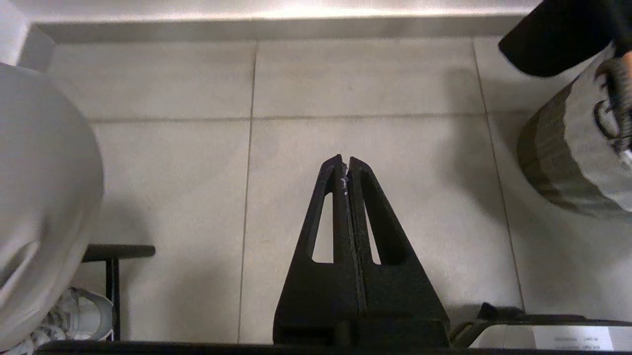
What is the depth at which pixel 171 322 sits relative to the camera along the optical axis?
672 mm

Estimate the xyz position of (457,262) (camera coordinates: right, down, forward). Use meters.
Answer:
(0.303, 0.179, 0.693)

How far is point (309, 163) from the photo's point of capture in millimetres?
767

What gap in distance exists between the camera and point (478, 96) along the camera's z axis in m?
0.804

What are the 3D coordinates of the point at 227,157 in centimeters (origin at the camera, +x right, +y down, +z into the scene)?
(-21.4, -5.5, 77.6)

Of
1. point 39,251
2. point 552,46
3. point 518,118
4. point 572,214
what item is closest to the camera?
point 39,251

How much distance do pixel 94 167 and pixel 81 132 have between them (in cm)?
2.5

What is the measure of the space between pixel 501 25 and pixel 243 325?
0.947m

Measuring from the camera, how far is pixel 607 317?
0.652m

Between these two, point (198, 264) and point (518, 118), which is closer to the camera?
point (198, 264)

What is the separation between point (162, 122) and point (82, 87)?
9.79 inches

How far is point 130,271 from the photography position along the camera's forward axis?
0.705 meters

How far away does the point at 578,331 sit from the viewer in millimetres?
427

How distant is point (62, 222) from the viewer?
0.638 feet

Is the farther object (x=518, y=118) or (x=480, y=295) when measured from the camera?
(x=518, y=118)

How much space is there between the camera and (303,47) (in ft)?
2.801

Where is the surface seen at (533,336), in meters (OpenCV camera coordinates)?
(0.290, 0.209, 0.427)

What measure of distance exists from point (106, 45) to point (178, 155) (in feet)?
1.295

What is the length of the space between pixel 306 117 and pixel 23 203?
669mm

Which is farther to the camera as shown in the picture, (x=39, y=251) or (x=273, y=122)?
(x=273, y=122)

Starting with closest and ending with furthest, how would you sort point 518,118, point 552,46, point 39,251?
point 39,251 < point 552,46 < point 518,118

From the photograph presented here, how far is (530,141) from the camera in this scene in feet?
2.239

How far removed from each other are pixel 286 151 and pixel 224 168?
151 mm
